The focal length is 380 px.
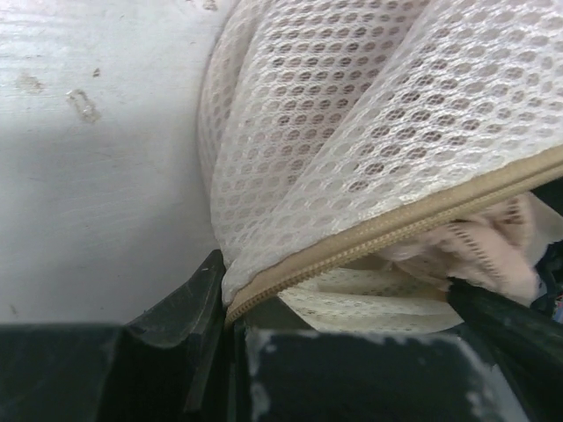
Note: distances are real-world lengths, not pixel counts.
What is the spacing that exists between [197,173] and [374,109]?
8.7 cm

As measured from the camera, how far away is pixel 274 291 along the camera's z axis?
8.4 cm

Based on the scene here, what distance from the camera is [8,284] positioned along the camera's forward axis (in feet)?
0.39

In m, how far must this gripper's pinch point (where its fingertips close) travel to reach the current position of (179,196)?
0.03

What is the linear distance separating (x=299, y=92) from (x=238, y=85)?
0.02m

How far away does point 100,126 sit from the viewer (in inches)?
4.96

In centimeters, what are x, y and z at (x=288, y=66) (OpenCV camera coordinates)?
(0.2, -4.0, 10.6)

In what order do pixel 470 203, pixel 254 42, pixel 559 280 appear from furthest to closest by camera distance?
1. pixel 559 280
2. pixel 254 42
3. pixel 470 203

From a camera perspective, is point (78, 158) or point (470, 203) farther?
point (78, 158)

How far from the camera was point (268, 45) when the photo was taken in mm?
109

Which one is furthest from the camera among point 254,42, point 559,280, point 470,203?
point 559,280

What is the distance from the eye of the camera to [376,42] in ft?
0.33

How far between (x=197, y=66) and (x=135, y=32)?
2.5 centimetres

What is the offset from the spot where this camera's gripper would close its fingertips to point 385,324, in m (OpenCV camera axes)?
(0.061, 0.027, 0.009)

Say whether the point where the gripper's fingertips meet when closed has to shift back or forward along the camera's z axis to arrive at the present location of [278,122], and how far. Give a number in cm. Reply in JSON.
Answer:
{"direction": "back", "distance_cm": 4.2}

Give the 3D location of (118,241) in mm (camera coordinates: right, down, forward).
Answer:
(-62, 11, 138)

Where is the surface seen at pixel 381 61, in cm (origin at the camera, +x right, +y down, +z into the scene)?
(2.5, -3.8, 9.9)

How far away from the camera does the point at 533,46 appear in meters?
0.08

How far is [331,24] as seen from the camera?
0.339 feet

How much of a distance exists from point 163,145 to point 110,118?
0.070 feet

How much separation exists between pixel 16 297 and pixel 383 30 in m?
0.14

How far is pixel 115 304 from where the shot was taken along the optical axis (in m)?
0.14

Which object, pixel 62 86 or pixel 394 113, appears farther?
pixel 62 86

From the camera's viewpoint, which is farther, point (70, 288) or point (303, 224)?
point (70, 288)

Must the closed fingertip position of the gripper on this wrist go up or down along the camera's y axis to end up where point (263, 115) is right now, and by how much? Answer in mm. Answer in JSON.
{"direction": "up", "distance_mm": 46}

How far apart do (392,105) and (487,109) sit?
18 millimetres

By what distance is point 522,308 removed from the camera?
0.13m
